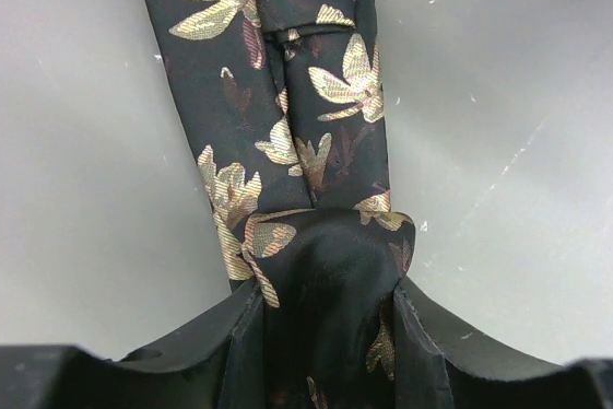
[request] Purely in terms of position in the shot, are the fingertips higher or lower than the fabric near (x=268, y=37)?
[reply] lower
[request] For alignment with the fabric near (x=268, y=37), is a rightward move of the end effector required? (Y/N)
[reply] N
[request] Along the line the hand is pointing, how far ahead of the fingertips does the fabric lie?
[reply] roughly 4.5cm
